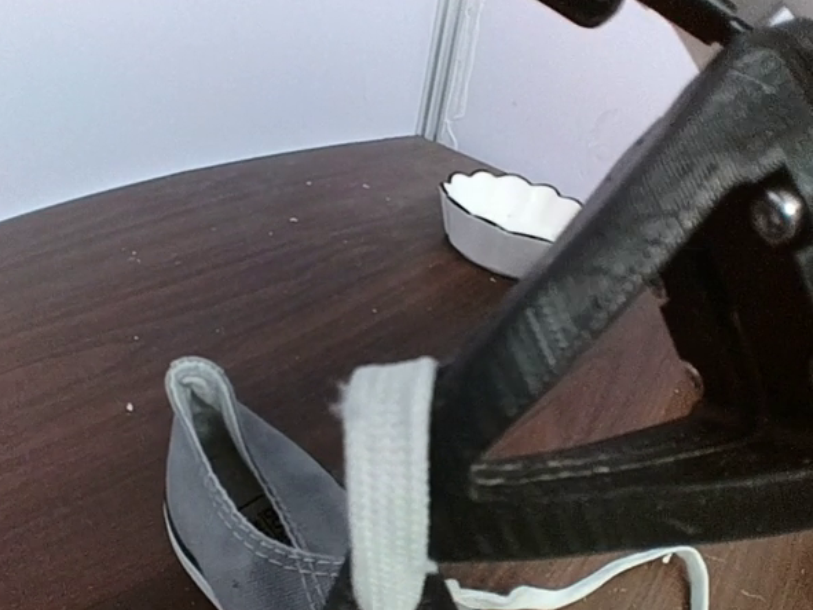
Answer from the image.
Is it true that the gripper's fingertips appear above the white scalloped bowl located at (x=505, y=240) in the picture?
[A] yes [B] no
[B]
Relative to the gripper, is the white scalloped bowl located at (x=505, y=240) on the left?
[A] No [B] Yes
[A]
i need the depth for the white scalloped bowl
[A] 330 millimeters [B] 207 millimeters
[A]
